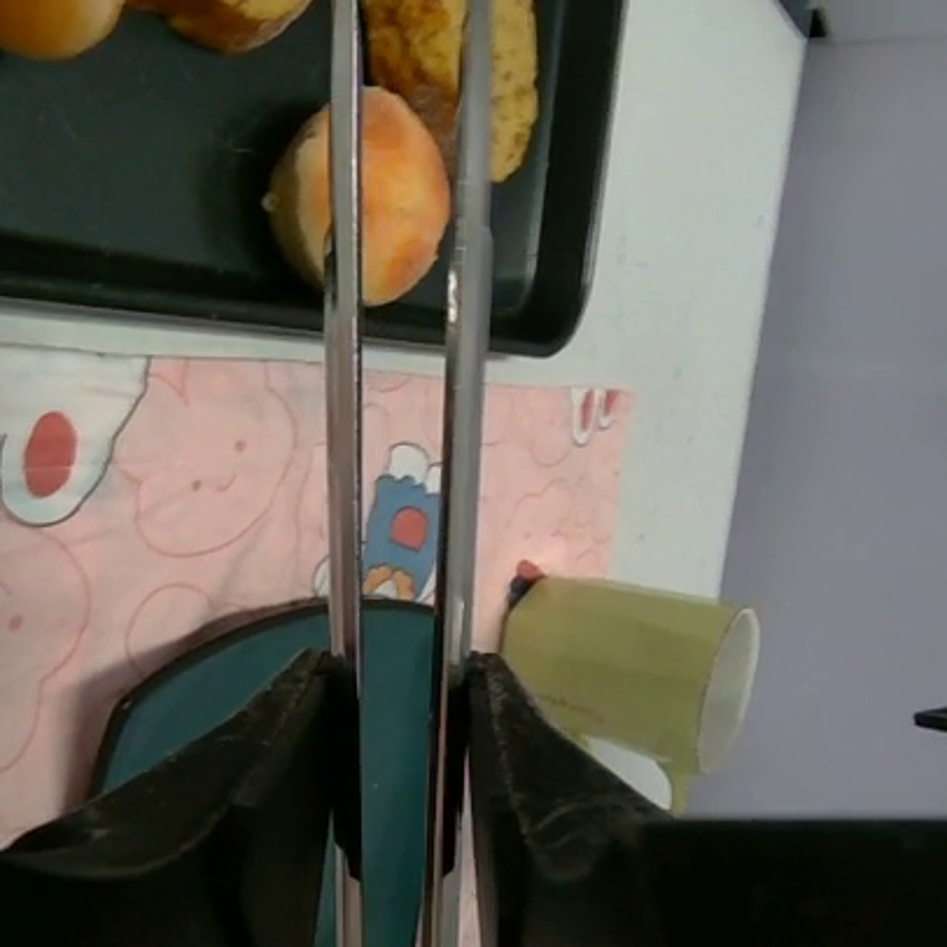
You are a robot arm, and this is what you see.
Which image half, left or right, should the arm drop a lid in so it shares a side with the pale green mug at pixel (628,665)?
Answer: Right.
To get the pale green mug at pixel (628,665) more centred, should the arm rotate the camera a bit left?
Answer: No.
